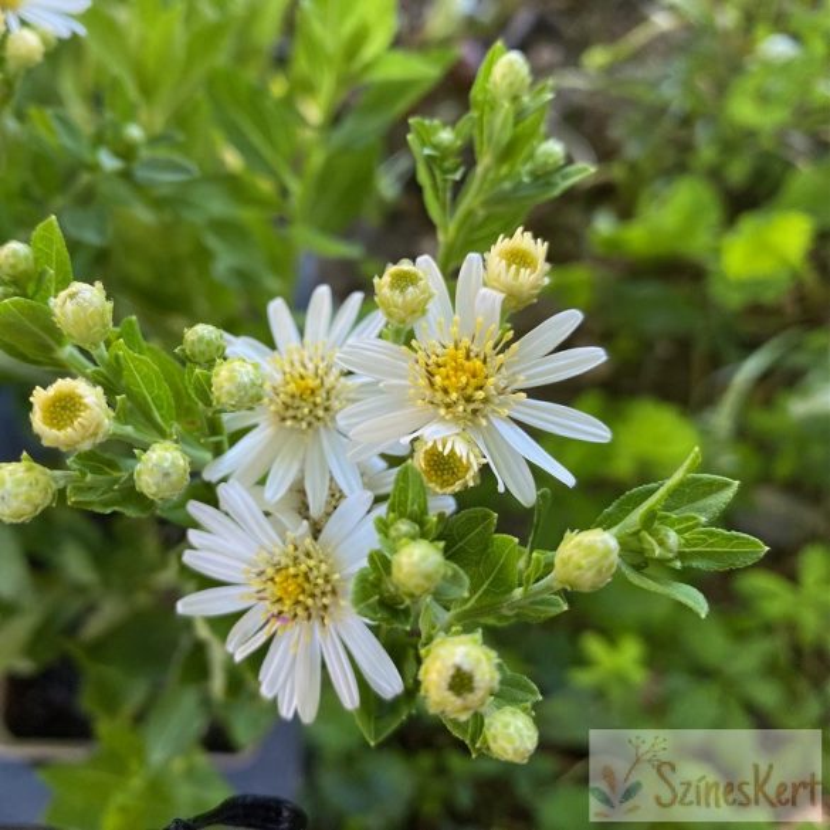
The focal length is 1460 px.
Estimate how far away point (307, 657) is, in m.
0.135
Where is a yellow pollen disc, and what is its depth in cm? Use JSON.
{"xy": [463, 376], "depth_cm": 13.4}
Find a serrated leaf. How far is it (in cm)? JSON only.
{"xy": [720, 549], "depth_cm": 13.1}
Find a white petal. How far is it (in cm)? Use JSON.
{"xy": [561, 420], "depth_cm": 13.6}
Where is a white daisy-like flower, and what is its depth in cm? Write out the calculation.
Pixel: (473, 382)
Edges: (342, 353), (609, 430)
Size in pixels = sqrt((609 - 342)**2 + (430 - 353)**2) = 278 px
Physical size ~ 2.6 cm
Distance from the camera = focal length * physical size / size in pixels = 1460 * 2.6 / 278 = 13.7 cm
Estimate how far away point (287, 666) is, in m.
0.134
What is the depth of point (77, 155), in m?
0.167
